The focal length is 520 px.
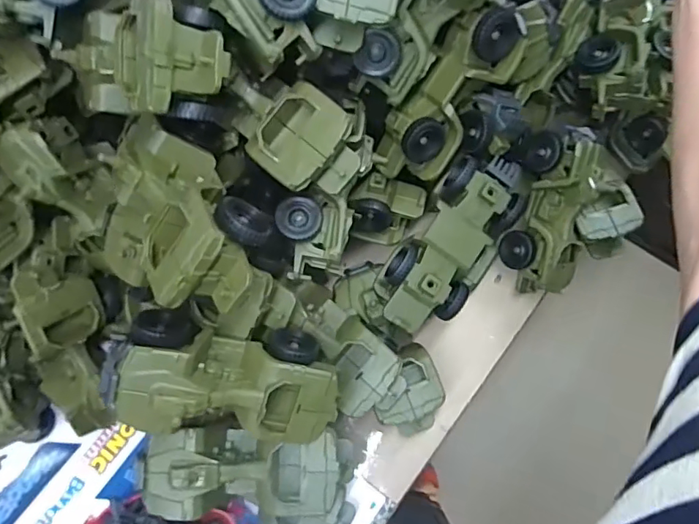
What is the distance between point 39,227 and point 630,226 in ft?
2.171

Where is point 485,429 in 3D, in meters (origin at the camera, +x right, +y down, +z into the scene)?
(0.372, 0.455, 1.384)

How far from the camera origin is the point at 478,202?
20.76 inches

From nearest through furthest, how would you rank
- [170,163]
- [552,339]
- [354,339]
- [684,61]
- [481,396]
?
[684,61] → [170,163] → [354,339] → [552,339] → [481,396]

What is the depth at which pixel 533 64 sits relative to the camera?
1.802 feet

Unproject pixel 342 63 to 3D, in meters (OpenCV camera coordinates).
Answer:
(-0.005, -0.181, 0.470)

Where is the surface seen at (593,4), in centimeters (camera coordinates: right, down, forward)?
(27.6, -29.1, 56.9)

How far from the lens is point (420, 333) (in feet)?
2.083

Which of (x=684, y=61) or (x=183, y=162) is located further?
(x=183, y=162)

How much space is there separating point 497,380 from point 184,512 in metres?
1.076

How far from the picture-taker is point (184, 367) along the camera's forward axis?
402mm

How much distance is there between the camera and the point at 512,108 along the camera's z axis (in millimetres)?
532

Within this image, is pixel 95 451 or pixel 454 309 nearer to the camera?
pixel 454 309

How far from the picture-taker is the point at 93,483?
611mm

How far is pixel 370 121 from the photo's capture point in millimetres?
535

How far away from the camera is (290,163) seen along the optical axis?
42.7 centimetres

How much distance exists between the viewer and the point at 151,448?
0.472 m

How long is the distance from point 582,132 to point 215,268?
16.01 inches

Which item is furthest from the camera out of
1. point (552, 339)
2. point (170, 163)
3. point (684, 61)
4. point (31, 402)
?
point (552, 339)

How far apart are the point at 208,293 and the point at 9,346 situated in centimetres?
33.4

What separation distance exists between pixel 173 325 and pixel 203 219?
118 mm

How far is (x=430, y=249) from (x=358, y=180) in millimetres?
104

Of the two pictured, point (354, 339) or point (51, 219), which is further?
point (51, 219)
